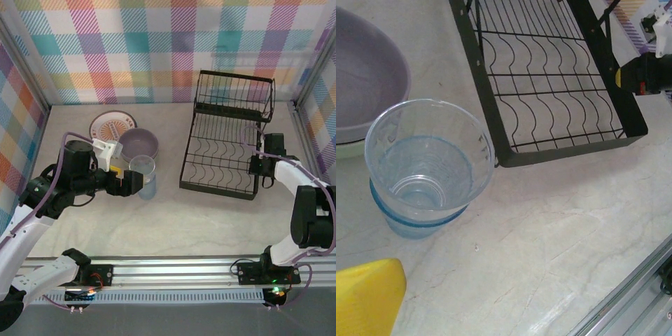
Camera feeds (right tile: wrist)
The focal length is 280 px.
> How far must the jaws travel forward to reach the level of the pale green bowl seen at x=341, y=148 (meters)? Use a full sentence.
Counting only the direction the gripper points, the pale green bowl seen at x=341, y=148 is ahead of the jaw tips by 0.186 m.
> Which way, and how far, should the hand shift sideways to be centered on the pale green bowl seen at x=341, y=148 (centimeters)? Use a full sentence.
The left-right offset of the pale green bowl seen at x=341, y=148 with respect to the end effector is 19.9 cm left.
